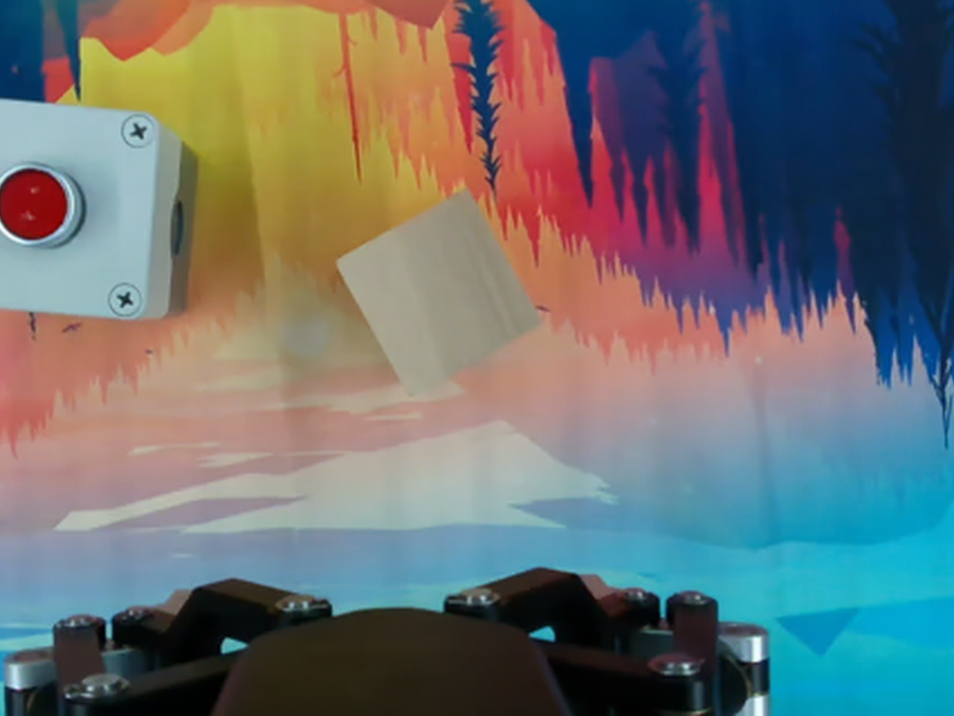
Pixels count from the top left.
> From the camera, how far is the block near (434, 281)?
15 inches
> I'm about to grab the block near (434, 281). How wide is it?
2 inches
